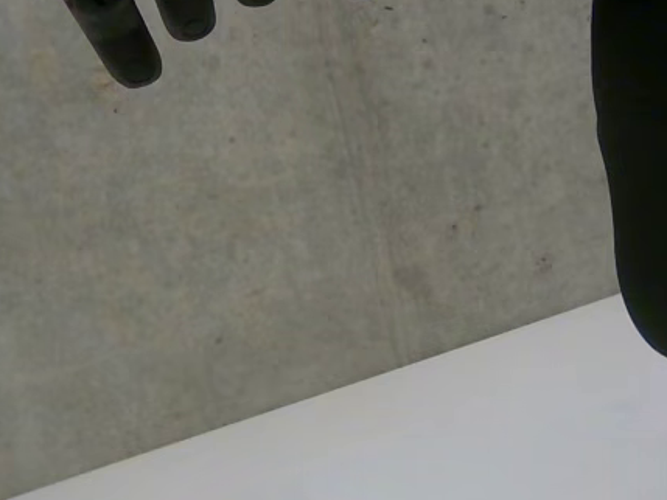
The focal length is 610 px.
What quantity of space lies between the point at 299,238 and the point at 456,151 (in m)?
0.220

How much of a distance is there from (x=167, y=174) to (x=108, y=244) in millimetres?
98

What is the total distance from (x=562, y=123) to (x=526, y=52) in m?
0.103

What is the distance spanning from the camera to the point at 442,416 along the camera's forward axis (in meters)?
0.613

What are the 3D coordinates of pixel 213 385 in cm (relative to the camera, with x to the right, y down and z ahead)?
(-13.7, 15.6, 72.0)

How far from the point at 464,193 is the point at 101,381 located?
18.58 inches

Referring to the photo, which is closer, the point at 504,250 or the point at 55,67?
the point at 55,67

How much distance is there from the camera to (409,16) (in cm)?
70.6

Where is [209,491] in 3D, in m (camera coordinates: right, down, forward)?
(-0.116, 0.228, 0.592)

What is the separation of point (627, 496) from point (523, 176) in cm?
43.0

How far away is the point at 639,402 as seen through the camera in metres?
0.544

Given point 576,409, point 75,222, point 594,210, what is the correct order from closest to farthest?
point 576,409
point 75,222
point 594,210

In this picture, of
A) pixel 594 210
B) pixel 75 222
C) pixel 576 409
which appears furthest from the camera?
pixel 594 210

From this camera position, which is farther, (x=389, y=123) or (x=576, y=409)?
(x=389, y=123)

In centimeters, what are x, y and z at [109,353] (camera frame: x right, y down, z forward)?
(-24.5, 11.3, 69.2)

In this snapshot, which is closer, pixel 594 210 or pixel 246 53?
pixel 246 53

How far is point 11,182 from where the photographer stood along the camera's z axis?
64.9cm

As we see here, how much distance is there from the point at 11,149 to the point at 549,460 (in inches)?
23.51

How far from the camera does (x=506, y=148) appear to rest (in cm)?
75.2

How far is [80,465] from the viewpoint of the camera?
0.703 m

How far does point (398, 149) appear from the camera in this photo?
2.379ft

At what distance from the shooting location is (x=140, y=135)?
66.6 cm

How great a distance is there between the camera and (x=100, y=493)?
647 mm
